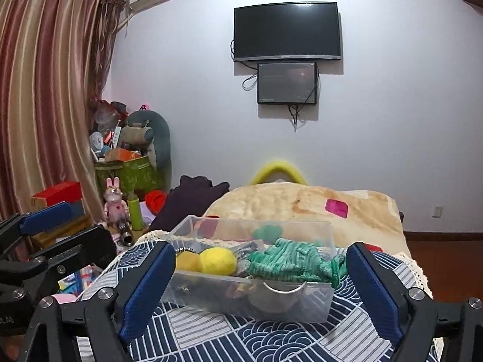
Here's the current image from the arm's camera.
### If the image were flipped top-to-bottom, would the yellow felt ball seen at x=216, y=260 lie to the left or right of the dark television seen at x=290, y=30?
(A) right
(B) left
(B) left

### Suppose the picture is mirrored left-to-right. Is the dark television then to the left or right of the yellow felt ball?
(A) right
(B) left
(B) left

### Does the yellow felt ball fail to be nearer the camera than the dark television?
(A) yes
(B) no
(B) no

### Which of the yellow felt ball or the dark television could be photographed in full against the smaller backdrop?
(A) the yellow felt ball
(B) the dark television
(A) the yellow felt ball

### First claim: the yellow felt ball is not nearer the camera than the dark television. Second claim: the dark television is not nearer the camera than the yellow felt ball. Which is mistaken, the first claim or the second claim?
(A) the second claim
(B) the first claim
(B) the first claim

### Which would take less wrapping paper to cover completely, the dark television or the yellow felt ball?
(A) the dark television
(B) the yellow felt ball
(B) the yellow felt ball

